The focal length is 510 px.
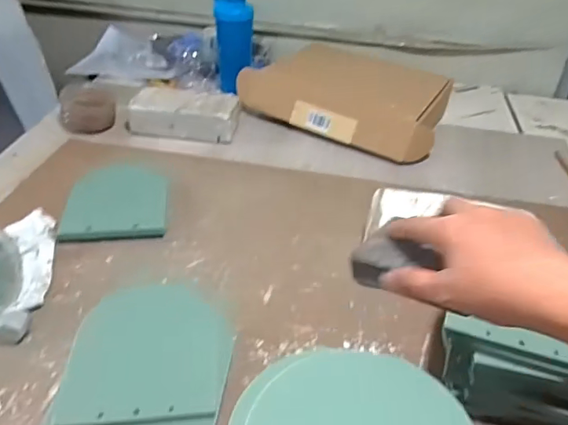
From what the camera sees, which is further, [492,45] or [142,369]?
[492,45]

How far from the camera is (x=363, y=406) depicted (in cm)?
33.5

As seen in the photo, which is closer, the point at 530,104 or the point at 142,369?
the point at 142,369

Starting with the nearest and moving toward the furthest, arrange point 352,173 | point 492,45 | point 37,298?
point 37,298
point 352,173
point 492,45

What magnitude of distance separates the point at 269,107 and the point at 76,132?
392mm

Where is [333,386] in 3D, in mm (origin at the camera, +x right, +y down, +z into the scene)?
(34, 119, 345)

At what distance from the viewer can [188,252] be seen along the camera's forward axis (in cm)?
78.1

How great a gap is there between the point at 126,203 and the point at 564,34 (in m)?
1.182

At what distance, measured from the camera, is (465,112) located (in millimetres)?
1292

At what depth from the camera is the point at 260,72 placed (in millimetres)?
1126

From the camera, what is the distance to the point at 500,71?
135.1cm

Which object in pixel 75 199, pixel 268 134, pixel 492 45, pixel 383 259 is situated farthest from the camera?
pixel 492 45

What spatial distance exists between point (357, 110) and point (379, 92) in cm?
5.7

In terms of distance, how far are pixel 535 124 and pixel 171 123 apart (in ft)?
2.857

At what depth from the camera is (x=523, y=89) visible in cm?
138.2

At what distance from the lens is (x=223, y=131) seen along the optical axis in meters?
1.016

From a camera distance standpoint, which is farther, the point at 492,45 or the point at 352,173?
the point at 492,45

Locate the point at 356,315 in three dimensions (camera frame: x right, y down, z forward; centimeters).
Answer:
(9.9, 14.1, 69.1)

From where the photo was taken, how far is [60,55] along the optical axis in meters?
1.470

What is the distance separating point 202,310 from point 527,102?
3.805 ft

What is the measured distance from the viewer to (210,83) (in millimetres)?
1263

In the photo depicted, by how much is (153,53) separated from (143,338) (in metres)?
0.992

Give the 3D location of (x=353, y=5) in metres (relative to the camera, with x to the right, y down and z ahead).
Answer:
(0.188, -0.554, 1.356)
